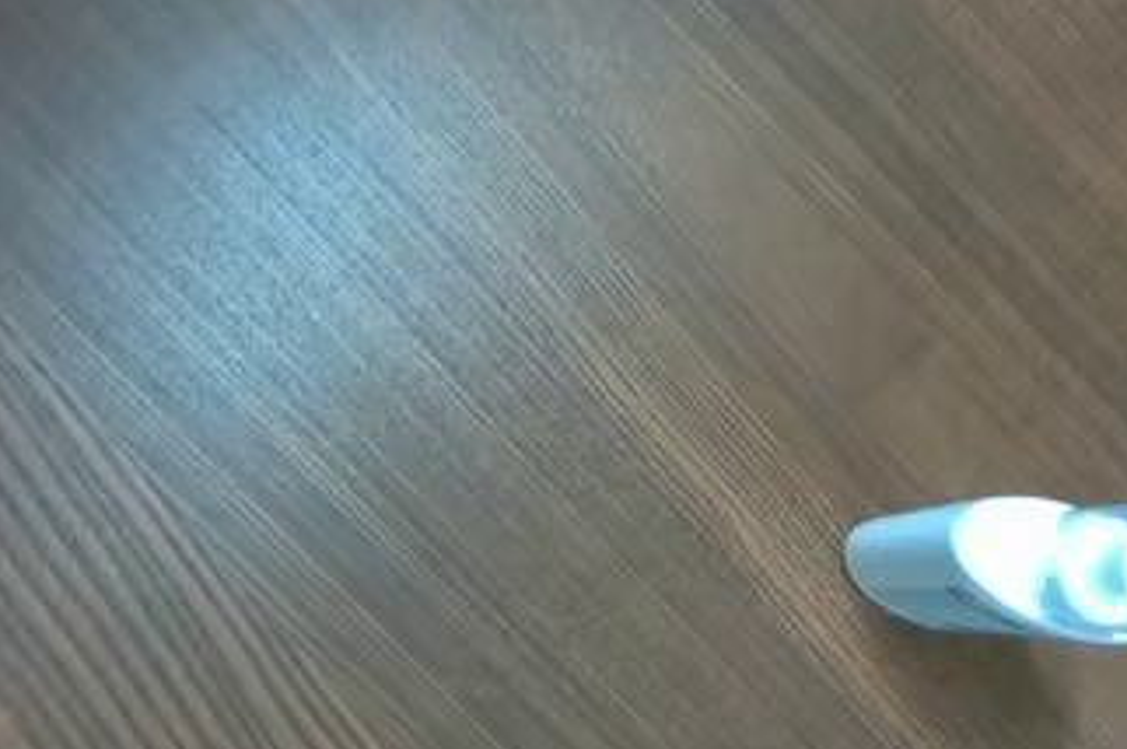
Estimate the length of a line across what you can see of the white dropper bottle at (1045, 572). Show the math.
Physical size ≈ 3.3 cm
Edge pixels: (1044, 634), (1047, 501)
Size in the image = √((1047 − 1044)² + (634 − 501)²) = 133 px
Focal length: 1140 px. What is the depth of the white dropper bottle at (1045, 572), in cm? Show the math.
Depth = focal length × physical size ÷ size in the image = 1140 × 3.3 ÷ 133 = 28.3 cm
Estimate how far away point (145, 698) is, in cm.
33.1
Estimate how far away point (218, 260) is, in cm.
34.8
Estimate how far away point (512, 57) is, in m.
0.374
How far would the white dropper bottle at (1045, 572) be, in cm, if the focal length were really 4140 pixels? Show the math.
Depth = focal length × physical size ÷ size in the image = 4140 × 3.3 ÷ 133 = 102.7 cm
